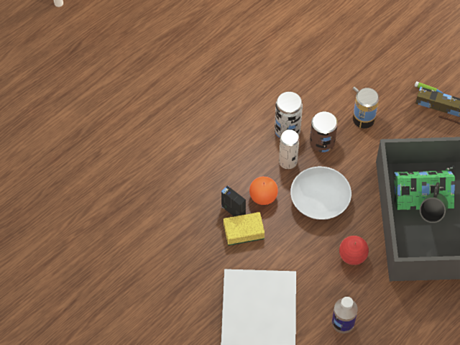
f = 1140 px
Distance of the jar at x=288, y=113 from the lens? (Unit: meters) Use a full sentence. Answer: The camera is separated from the jar at x=288, y=113 by 3.21 m.
Please estimate how far the point at x=78, y=161 lies from the sponge at x=244, y=228. (Unit: meters) Use a full sentence. Answer: Measured in 3D, the distance from the point at x=78, y=161 to the sponge at x=244, y=228 is 0.54 m.
Is the separation between the box at x=420, y=187 and the camera under 4 m? Write 1 for yes and 0 for no. Answer: 1
Is the can at x=323, y=131 out past 2 m from the camera? Write 1 for yes and 0 for no. Answer: 1
What is the distance between the camera and the sponge at x=244, y=228? (Unit: meters) Use a full sentence. Answer: The estimated depth of the sponge at x=244, y=228 from the camera is 3.15 m.
